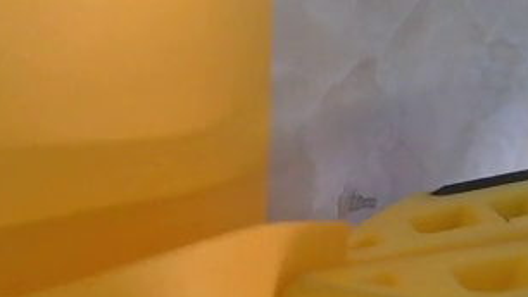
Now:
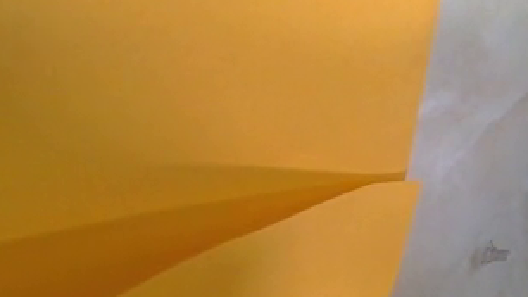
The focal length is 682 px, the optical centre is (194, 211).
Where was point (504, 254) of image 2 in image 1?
[372, 202]
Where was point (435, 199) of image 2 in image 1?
[291, 152]
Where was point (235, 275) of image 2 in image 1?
[114, 217]
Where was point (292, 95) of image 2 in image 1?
[141, 67]
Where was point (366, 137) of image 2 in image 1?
[215, 100]
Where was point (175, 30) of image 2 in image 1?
[31, 19]
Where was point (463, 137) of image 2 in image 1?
[307, 98]
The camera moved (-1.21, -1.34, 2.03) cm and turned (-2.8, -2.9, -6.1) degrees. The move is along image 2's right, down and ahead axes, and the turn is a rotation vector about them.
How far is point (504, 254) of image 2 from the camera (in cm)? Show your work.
Match in image 1: (372, 202)
Lens distortion: small
Without the rotation = (372, 202) rotated by (2.8, 2.9, 6.1) degrees = (411, 189)
Parallax in x = 411 − 504 = -93 px
Pixels from centre = 411 − 194 = 217 px
Depth = (focal length × move right − pixels from centre × move ahead) ÷ parallax = (682 × (-1.21) − 217 × 2.03) ÷ (-93) = (-825.22 − 440.51) ÷ (-93) = -1265.73 ÷ (-93) = 13.6 cm
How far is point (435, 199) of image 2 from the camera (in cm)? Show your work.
Match in image 1: (291, 152)
Lens distortion: small
Without the rotation = (291, 152) rotated by (2.8, 2.9, 6.1) degrees = (335, 130)
Parallax in x = 335 − 435 = -100 px
Pixels from centre = 335 − 194 = 141 px
Depth = (focal length × move right − pixels from centre × move ahead) ÷ parallax = (682 × (-1.21) − 141 × 2.03) ÷ (-100) = (-825.22 − 286.23) ÷ (-100) = -1111.45 ÷ (-100) = 11.1 cm
